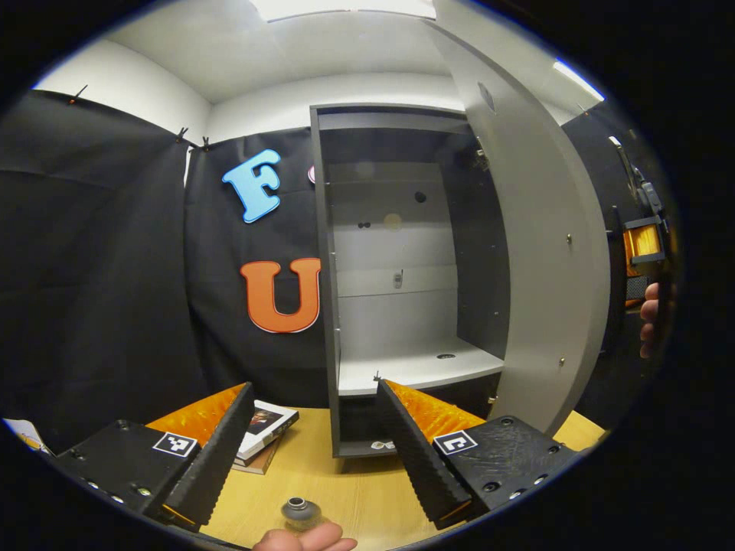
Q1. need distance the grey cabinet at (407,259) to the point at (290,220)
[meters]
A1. Roughly 0.455 meters.

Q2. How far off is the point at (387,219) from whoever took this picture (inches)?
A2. Roughly 26.7 inches.

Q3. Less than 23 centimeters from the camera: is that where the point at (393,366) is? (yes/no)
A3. No.

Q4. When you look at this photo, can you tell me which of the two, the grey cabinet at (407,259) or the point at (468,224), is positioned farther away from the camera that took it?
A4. The grey cabinet at (407,259).

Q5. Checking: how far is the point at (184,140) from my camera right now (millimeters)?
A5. Roughly 696 millimeters.

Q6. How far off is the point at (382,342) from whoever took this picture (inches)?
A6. Roughly 26.0 inches.

